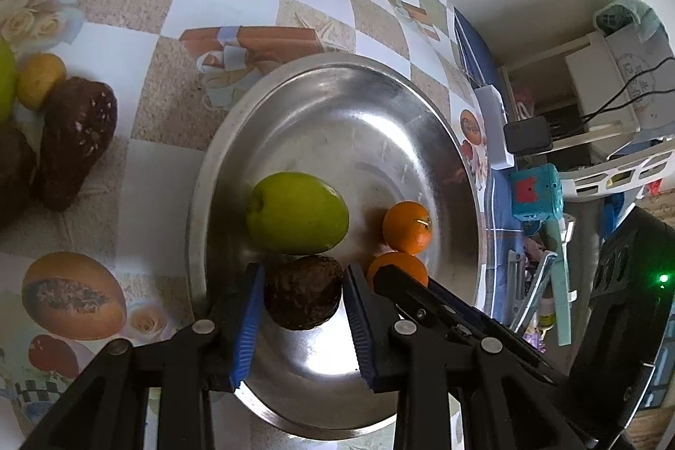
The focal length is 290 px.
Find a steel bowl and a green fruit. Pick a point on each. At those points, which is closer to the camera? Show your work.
Steel bowl: at (343, 88), depth ≈ 17.3 cm
Green fruit: at (296, 213), depth ≈ 12.6 cm
Comparison: 12.6 < 17.3
Answer: green fruit
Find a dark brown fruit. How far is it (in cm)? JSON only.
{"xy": [303, 292], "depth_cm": 11.5}
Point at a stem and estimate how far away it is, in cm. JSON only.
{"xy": [423, 222], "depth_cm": 17.4}
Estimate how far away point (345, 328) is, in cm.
17.4
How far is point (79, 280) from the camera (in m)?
0.100
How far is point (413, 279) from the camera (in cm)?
14.4
